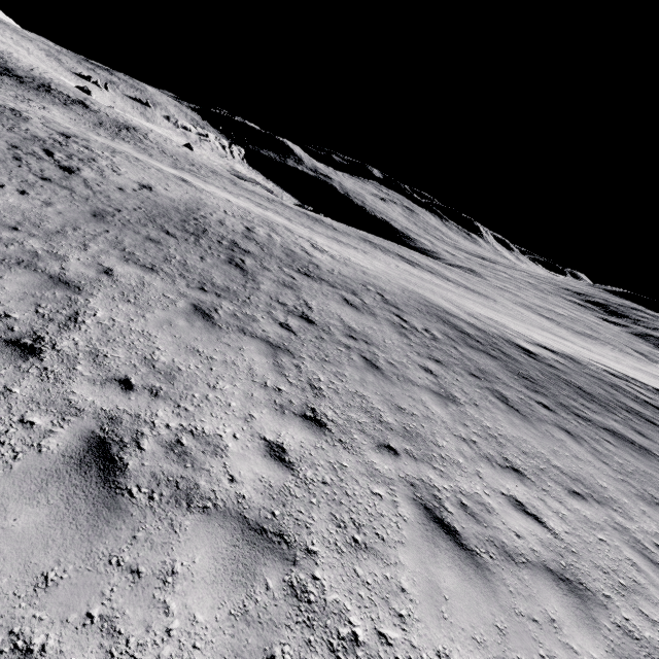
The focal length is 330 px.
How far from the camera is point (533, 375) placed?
1241cm

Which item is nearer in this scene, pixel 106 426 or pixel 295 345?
pixel 106 426

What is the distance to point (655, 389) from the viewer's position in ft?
60.1

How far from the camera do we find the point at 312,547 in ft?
11.2

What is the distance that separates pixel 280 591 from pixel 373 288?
1303 cm

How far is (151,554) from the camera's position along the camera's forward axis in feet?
9.20

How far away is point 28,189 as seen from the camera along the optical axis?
9430 millimetres

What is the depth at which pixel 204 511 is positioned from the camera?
332 cm

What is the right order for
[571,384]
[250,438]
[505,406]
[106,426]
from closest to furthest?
[106,426]
[250,438]
[505,406]
[571,384]

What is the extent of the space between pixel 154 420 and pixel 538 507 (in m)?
6.16

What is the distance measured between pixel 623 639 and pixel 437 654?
2671 millimetres

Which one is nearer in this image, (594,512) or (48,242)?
(594,512)

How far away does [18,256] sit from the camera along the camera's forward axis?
20.7 ft

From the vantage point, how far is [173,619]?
2.48 m

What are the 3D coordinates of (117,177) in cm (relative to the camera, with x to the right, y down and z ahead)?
(-931, -668, 1450)

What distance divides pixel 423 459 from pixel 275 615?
349 centimetres

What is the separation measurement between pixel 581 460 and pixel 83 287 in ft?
37.3

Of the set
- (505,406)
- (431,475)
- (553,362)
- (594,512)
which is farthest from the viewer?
(553,362)

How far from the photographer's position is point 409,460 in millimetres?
5383

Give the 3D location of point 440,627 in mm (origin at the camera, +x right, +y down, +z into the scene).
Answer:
(1062, 2859, 3160)

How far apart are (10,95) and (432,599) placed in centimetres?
6709

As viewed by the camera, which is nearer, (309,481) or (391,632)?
(391,632)

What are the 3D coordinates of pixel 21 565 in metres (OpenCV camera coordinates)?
(-2.28, 1.75, 2.43)
